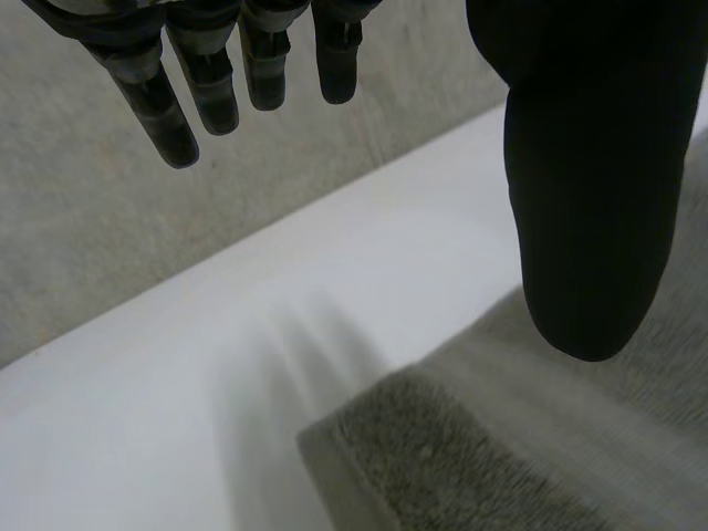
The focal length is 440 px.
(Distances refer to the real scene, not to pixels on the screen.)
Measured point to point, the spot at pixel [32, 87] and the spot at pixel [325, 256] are 0.346 metres apart.
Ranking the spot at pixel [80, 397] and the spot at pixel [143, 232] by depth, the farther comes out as the spot at pixel [143, 232].
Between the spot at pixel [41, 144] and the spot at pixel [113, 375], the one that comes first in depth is the spot at pixel [113, 375].
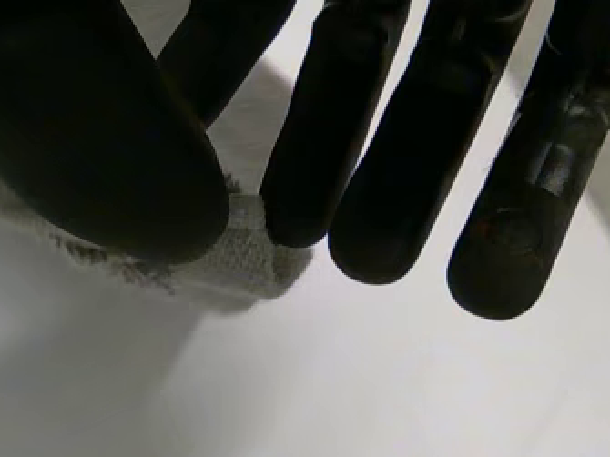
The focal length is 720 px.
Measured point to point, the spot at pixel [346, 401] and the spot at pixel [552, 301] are 0.265 metres apart.
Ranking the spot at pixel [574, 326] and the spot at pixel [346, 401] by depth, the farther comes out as the spot at pixel [574, 326].
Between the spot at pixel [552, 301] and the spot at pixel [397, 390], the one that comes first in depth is the spot at pixel [397, 390].
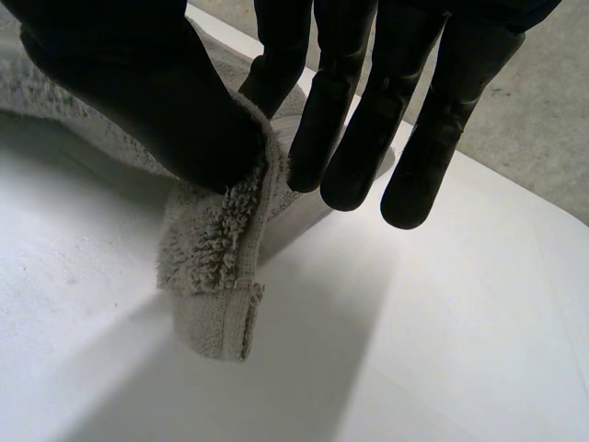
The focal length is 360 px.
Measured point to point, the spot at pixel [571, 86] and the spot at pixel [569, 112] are 0.038 metres apart.
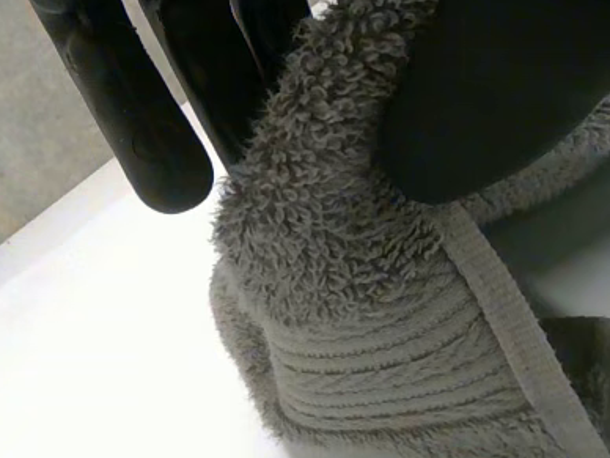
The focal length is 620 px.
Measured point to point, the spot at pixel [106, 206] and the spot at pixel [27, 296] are 0.102 metres apart.
